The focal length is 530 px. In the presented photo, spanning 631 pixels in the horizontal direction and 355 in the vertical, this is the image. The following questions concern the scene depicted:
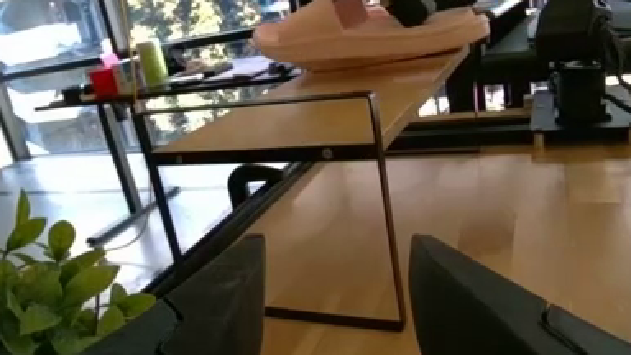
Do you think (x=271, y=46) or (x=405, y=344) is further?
(x=271, y=46)

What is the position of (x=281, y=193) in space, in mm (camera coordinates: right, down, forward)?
(-46, 21, 717)

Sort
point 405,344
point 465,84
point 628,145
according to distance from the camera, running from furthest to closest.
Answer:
point 465,84, point 628,145, point 405,344

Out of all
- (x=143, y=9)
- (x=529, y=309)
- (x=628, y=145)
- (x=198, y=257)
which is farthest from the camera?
(x=143, y=9)

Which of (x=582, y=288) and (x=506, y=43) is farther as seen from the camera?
(x=506, y=43)

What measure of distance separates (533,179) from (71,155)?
394.4 cm

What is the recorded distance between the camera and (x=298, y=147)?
365 millimetres

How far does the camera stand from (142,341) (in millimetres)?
63

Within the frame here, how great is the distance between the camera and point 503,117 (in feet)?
2.54

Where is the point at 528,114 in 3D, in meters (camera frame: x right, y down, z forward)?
(0.303, -0.091, 0.769)

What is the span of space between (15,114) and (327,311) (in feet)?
13.98

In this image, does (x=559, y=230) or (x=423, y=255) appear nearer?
(x=423, y=255)

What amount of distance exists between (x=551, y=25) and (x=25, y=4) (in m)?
3.95

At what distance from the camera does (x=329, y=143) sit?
1.167ft

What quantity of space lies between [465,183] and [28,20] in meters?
3.94

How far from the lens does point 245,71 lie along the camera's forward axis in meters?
2.18

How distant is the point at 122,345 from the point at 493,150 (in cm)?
71.4

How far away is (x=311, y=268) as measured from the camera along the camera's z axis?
1.676ft

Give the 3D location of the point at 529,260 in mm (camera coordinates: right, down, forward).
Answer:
(181, 70, 458)

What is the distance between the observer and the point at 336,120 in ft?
1.30

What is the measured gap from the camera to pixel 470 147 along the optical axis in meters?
0.75

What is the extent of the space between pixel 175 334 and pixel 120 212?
10.304ft

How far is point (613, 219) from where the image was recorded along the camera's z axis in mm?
499
